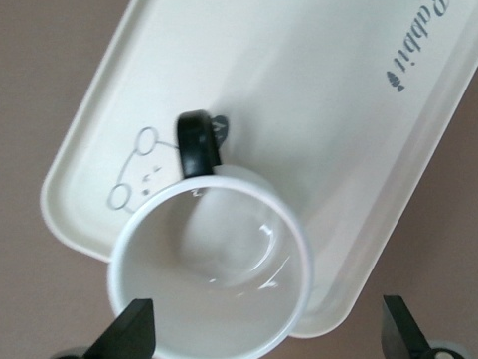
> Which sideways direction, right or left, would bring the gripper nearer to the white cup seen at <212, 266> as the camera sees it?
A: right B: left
B
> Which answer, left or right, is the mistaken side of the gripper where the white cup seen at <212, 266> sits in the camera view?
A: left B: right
B
